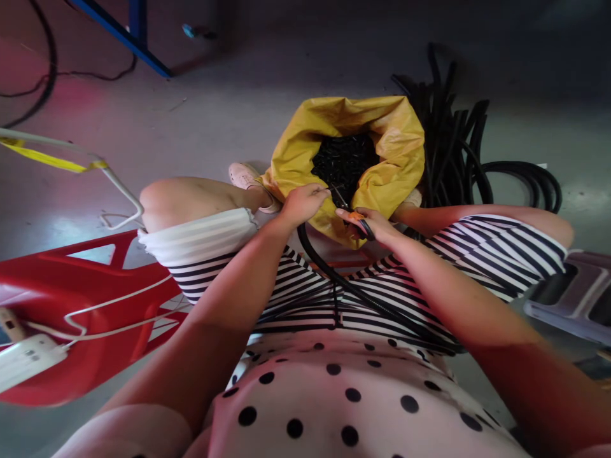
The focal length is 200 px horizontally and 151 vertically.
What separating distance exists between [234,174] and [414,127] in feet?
1.955

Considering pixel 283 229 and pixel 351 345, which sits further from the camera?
pixel 283 229

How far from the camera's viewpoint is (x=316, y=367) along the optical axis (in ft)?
0.577

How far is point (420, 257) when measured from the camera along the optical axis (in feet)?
0.987

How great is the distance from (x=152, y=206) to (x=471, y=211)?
54.8cm

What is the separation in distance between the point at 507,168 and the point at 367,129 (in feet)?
1.944

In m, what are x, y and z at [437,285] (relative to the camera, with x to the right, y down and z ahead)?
(0.188, 0.107, 0.273)

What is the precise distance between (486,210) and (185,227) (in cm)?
51.2

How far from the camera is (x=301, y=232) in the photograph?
0.379m

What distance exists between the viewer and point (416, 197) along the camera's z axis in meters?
0.675

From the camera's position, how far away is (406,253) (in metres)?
0.317

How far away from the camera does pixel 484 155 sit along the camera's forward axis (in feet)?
2.214

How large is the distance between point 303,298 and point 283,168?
0.422 metres

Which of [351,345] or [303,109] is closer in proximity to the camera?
[351,345]

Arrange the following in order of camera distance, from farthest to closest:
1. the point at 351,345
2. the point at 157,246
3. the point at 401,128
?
the point at 401,128, the point at 157,246, the point at 351,345

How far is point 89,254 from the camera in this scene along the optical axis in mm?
902

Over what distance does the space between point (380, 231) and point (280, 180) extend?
0.976 feet

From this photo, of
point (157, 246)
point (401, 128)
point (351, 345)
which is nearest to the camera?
point (351, 345)

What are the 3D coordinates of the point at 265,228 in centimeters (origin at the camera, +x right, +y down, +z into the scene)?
(-6.3, -0.2, 33.1)

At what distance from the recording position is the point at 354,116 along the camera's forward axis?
0.549m

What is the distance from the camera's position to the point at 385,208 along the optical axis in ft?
2.099

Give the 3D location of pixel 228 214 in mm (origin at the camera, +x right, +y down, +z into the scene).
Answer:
(-119, -31, 328)

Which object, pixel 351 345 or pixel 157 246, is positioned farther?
pixel 157 246
